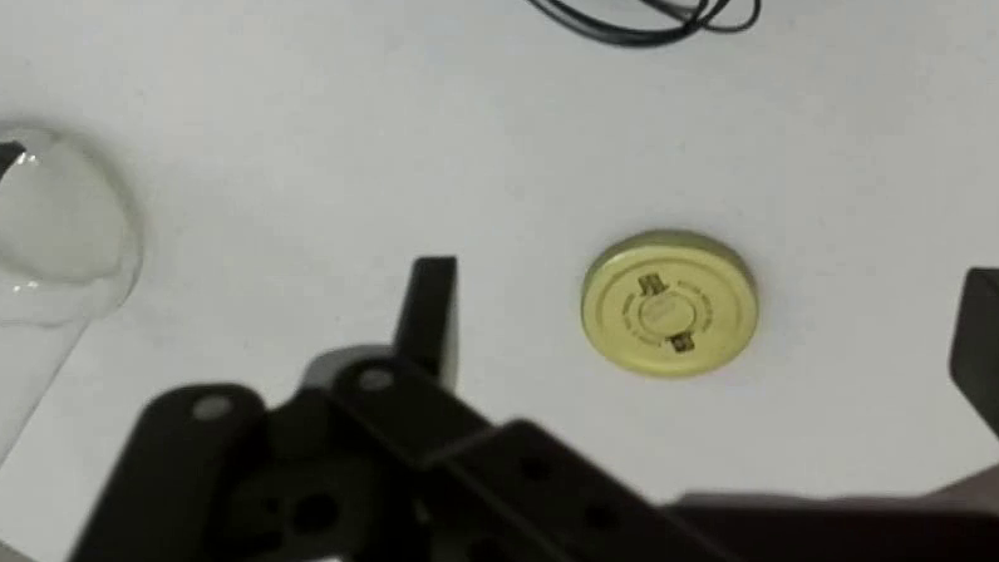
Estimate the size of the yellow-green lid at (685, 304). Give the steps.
Real size ≈ 6.8 cm
Opposite edges: (580, 304), (759, 304)
Size in pixels = 759 − 580 = 179 px
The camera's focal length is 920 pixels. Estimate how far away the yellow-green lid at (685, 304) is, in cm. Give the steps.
Distance from the camera = focal length × real size / size in pixels = 920 × 6.8 / 179 = 34.9 cm
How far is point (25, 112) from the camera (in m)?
0.34
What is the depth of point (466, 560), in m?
0.10
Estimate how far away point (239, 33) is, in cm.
31.6
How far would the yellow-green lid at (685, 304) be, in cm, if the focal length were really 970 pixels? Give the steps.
Distance from the camera = focal length × real size / size in pixels = 970 × 6.8 / 179 = 36.8 cm
